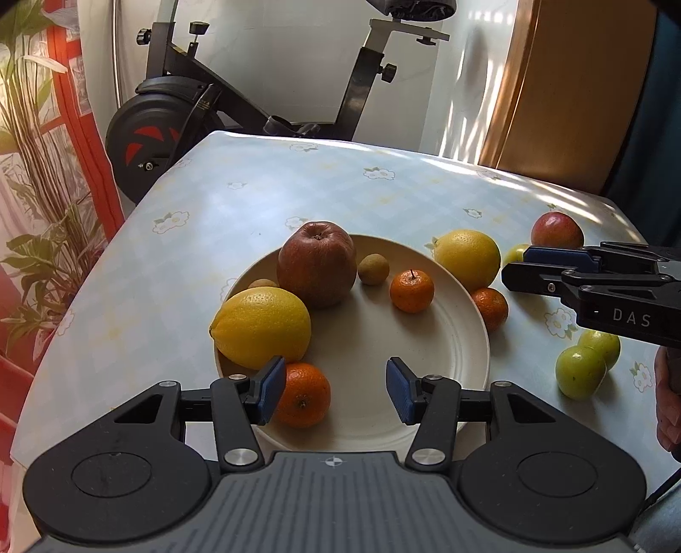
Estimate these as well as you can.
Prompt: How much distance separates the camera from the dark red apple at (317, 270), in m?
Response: 0.22m

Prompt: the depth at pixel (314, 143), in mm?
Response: 489mm

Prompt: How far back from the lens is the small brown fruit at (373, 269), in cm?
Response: 27cm

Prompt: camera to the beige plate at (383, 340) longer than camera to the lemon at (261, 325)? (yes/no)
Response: yes

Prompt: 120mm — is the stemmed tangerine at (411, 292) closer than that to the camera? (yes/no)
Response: no

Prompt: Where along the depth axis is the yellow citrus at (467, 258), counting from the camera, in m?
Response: 0.26m

